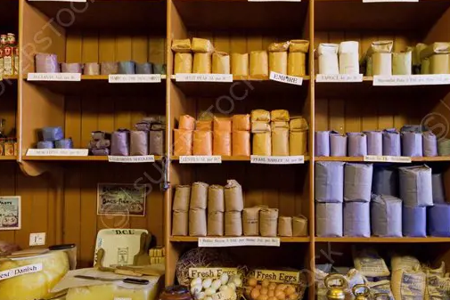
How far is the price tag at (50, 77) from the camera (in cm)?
177.1
